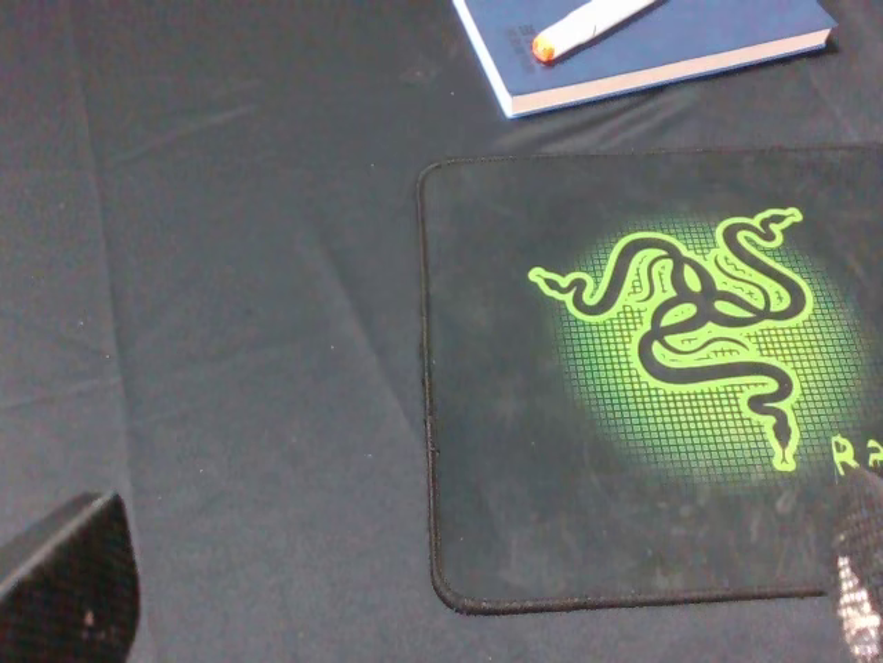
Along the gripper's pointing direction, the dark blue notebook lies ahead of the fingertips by 17 in.
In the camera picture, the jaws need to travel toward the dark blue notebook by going up.
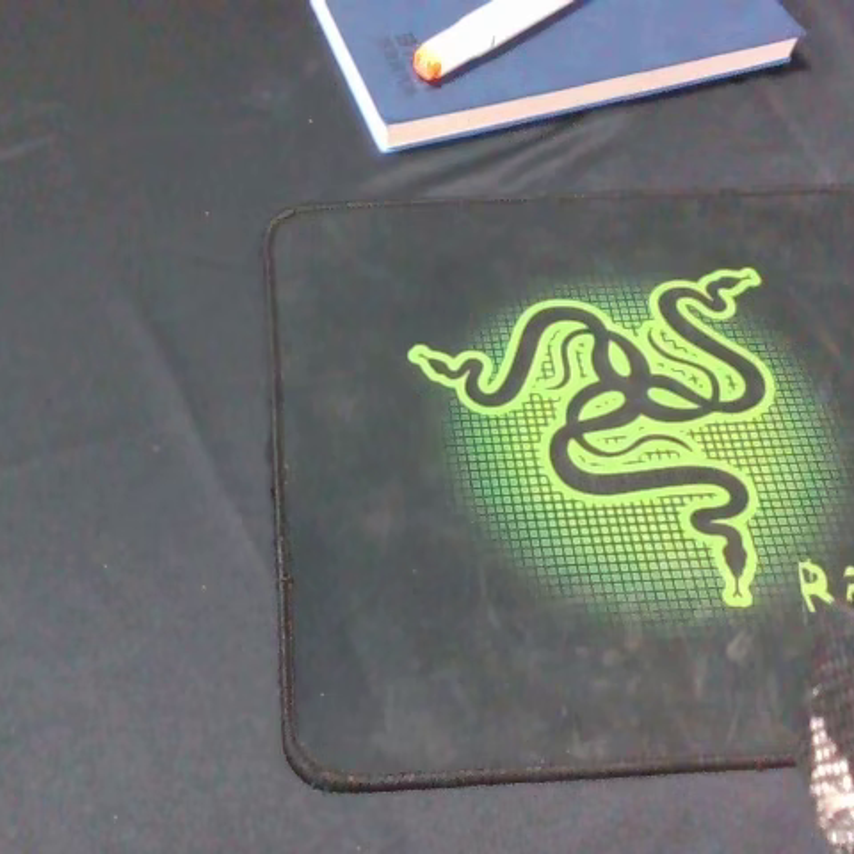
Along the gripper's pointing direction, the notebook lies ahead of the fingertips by 17 in.
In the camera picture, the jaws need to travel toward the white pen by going up.
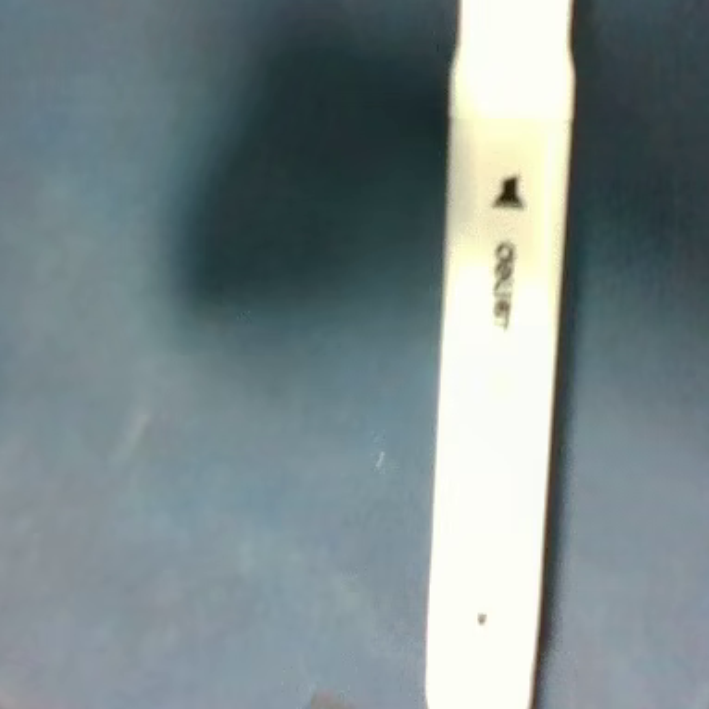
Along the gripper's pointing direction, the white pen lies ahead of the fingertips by 2 in.
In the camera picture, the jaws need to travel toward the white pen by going up.
